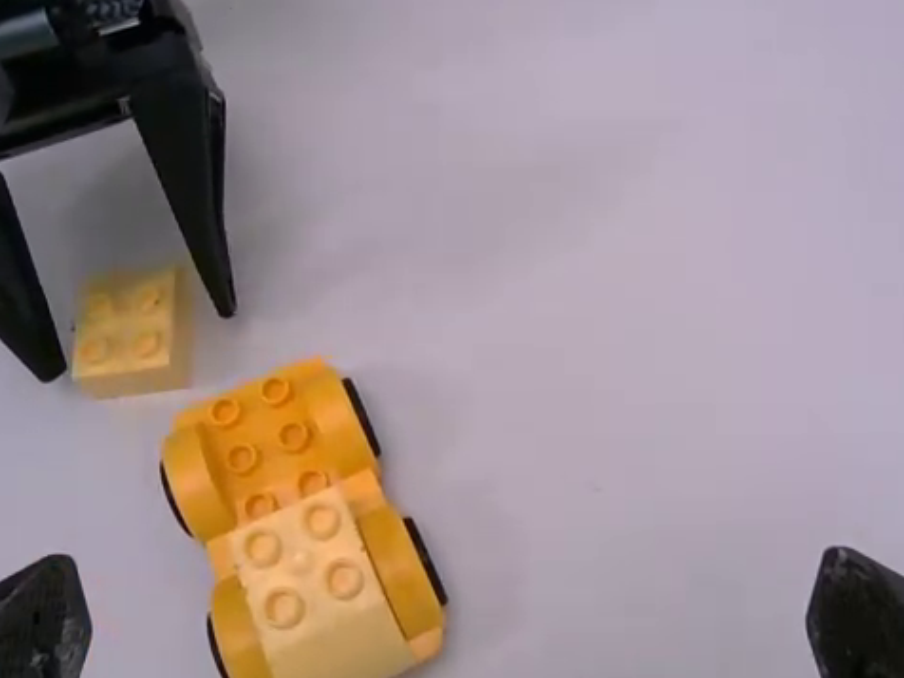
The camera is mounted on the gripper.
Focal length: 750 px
Operator: The yellow car near (331, 599) within 5 cm of the fingers' ends?
Robot: no
Operator: In this wrist-cam shot, is the black wheel near (411, 527) on the left or the right side of the fingers?
Robot: left
Operator: How far ahead of the fingertips is the block near (135, 318), measured along the gripper's pointing direction?
Robot: 14.9 cm
Operator: Gripper needs to go left or right to reach the block near (135, 318)?
Robot: left
